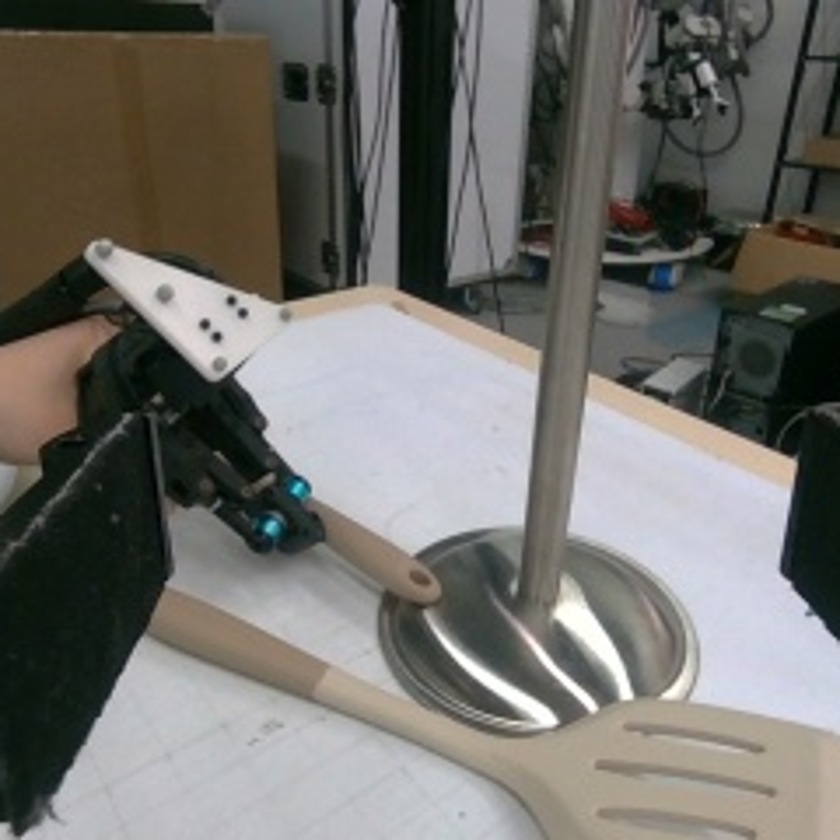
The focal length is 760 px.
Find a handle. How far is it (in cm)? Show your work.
Pixel: (362, 547)
Endpoints: (322, 521), (435, 597)
Size in pixels = sqrt((435 - 322)**2 + (597 - 521)**2) = 136 px
Real size ~ 7.0 cm
Distance from the camera = focal length * real size / size in pixels = 760 * 7.0 / 136 = 39.1 cm
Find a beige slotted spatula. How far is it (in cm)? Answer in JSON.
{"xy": [666, 768], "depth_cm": 25.9}
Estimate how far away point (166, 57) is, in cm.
179.2
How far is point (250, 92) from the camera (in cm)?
192.9
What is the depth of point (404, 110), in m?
1.508
